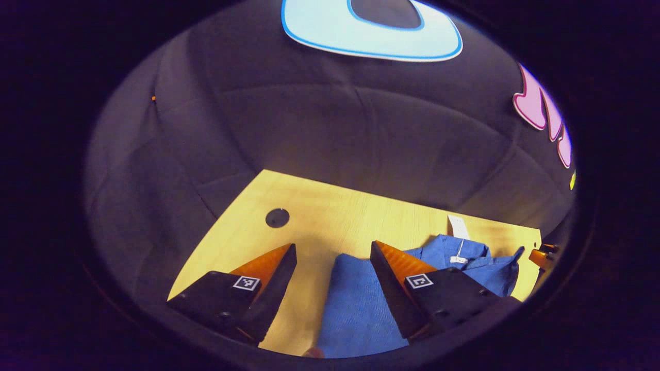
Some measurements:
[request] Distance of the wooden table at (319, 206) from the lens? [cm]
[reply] 39.5
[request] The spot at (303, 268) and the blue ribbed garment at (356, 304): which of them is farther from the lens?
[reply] spot at (303, 268)
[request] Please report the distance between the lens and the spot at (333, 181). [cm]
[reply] 44.0
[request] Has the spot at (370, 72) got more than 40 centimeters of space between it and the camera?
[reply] No.
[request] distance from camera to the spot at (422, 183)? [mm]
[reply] 344
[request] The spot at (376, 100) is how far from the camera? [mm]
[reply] 233
